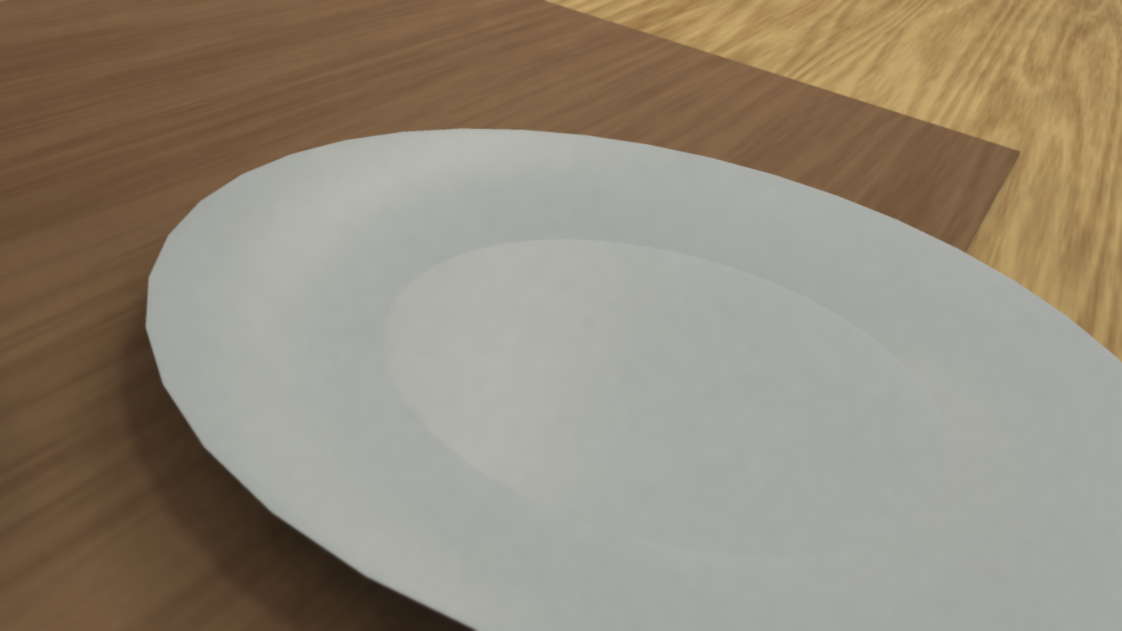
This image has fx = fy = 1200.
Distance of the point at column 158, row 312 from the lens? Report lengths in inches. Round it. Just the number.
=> 9
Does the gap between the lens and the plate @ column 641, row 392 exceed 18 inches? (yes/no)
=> No.
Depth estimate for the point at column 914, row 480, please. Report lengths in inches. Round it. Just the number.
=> 10
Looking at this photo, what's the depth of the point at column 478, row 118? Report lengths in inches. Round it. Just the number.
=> 16
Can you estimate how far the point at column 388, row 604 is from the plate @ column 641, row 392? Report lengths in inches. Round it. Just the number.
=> 3
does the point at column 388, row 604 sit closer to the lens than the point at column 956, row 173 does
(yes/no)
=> Yes.
